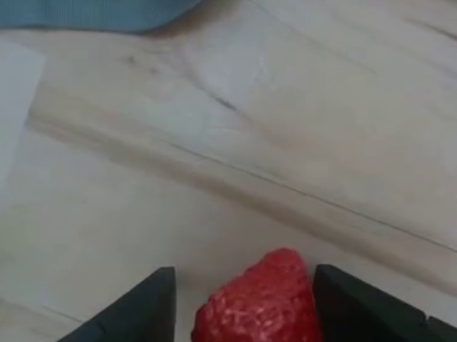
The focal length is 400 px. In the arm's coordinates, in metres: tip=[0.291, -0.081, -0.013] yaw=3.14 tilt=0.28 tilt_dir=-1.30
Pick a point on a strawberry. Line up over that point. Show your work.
Strawberry: pixel (258, 338)
Spot straight below the gripper: (247, 280)
Offset right in the image ≈ 0.002 m
Offset up in the image ≈ -0.009 m
Image right, in the arm's axes = (cos(yaw), sin(yaw)) = (cos(3.14), sin(3.14)) = (-1.000, 0.002)
Image up, in the arm's axes = (-sin(yaw), cos(yaw)) = (-0.002, -1.000)
Move = offset right * image right + offset up * image up = 0.002 * (-1.000, 0.002) + (-0.009) * (-0.002, -1.000) = (-0.002, 0.009) m
Target = tip + move = (0.291, -0.081) + (-0.002, 0.009) = (0.289, -0.072) m
Distance to move = sqrt((-0.002)^2 + 0.009^2) = 0.009 m
Lined up before moving (within 0.02 m)? 0.009 < 0.02, so yes
